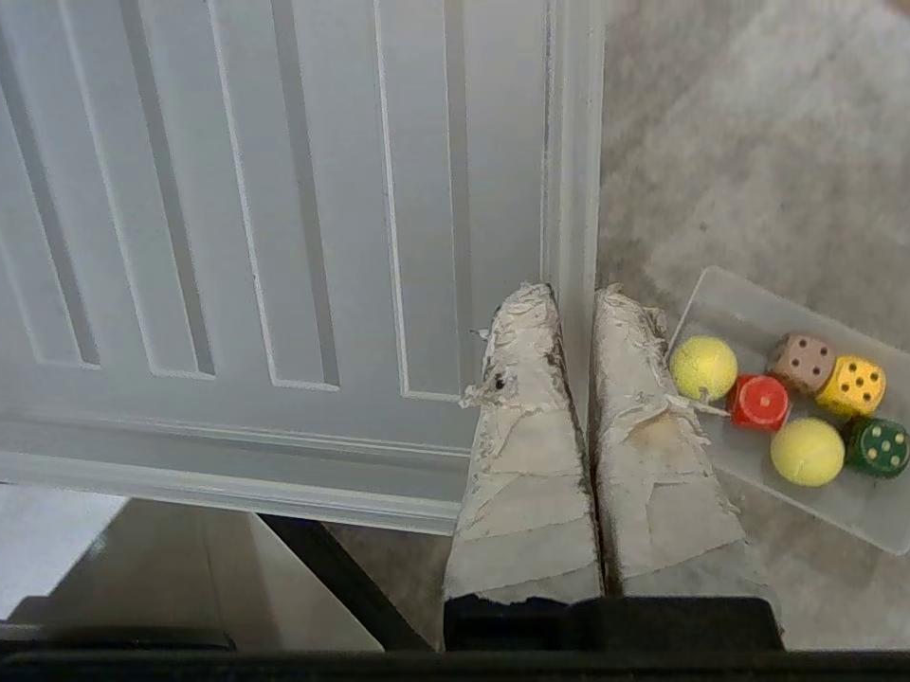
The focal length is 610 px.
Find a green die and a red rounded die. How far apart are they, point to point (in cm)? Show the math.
Green die: at (878, 437), depth: about 57.7 cm
Red rounded die: at (759, 403), depth: about 59.1 cm
Gap in the image plane: about 11.3 cm
Depth gap = 59.1 - 57.7 = 1.4 cm
Straight-line distance = sqrt(gap in the image plane^2 + depth gap^2) = sqrt(11.3^2 + 1.4^2) = 11.4 cm
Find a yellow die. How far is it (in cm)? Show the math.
Position in the image: (852, 391)
Edge pixels: (840, 415), (868, 360)
Apparent span = sqrt((868 - 840)^2 + (415 - 360)^2) = 62 px
Physical span: about 6.0 cm
Distance = focal length * physical span / apparent span = 610 * 6.0 / 62 = 59.0 cm
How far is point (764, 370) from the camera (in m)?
0.65
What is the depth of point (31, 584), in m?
0.40
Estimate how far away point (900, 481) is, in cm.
57.9
